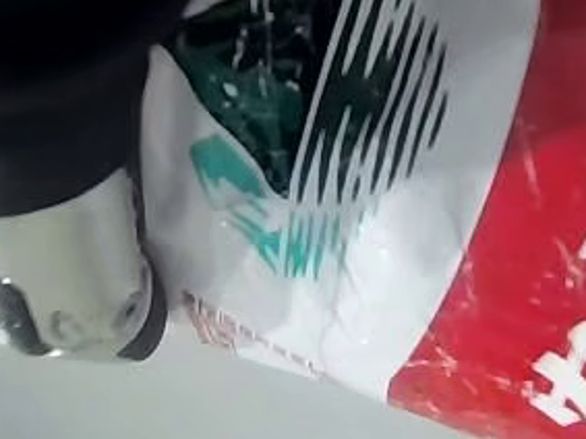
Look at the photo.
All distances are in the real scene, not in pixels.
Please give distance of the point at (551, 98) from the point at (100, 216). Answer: Around 5.3 cm.
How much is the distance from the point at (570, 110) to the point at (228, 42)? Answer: Around 4.1 cm.
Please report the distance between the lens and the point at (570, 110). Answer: Around 7.0 cm.
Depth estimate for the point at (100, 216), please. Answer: Around 7.0 cm.
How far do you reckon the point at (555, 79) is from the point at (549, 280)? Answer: Around 2.4 cm.
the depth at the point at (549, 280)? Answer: Around 7.4 cm.
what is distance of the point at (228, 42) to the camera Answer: Around 7.6 cm.
